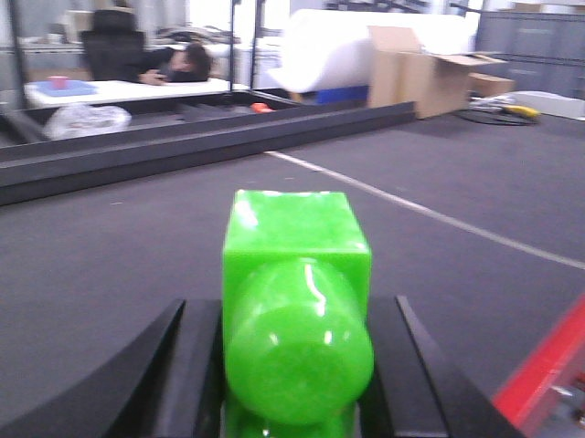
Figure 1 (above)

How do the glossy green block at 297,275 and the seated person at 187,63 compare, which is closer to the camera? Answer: The glossy green block.
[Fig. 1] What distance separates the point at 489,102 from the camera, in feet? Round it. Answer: ~7 feet.
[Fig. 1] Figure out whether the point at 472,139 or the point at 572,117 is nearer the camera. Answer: The point at 472,139.
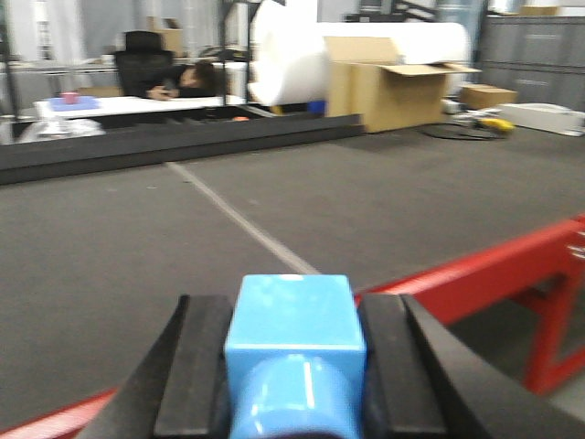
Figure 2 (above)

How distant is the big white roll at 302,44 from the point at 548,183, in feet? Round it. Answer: ~4 feet.
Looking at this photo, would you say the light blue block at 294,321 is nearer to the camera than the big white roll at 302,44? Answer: Yes.
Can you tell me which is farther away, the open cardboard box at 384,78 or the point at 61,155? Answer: The open cardboard box at 384,78.
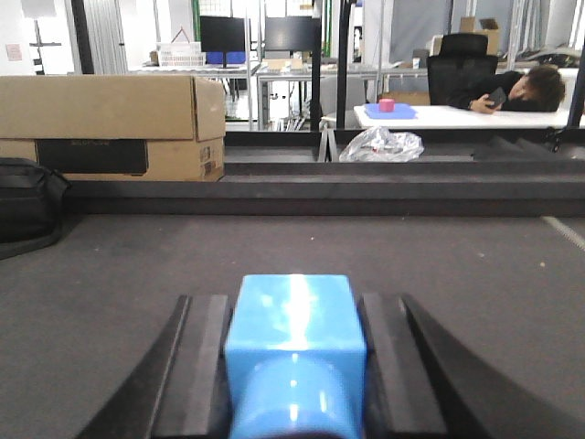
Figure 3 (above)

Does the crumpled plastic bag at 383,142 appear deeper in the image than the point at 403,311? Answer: Yes.
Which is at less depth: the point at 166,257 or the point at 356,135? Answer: The point at 166,257.
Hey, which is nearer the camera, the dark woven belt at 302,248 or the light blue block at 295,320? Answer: The light blue block.
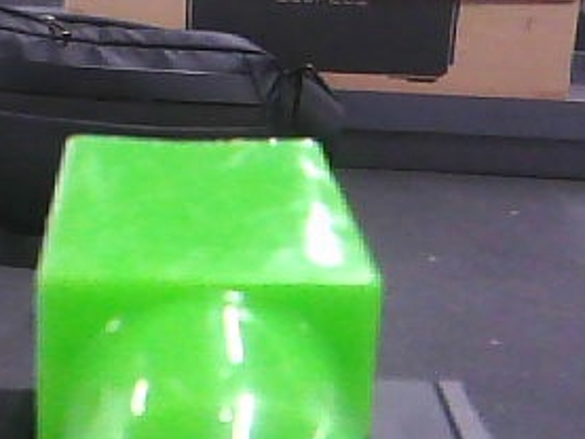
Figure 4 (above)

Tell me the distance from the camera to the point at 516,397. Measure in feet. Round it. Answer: ~2 feet.
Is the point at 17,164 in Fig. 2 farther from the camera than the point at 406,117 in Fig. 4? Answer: Yes.
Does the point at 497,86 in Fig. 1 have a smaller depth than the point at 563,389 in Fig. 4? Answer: No.
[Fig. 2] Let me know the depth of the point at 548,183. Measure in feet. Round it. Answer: ~4 feet.
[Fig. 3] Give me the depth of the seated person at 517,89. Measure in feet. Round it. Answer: ~7 feet.
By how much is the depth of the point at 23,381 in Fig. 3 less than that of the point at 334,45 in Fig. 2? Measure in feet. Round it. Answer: 4 feet.
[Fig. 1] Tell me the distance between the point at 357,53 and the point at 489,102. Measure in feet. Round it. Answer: ~2 feet.
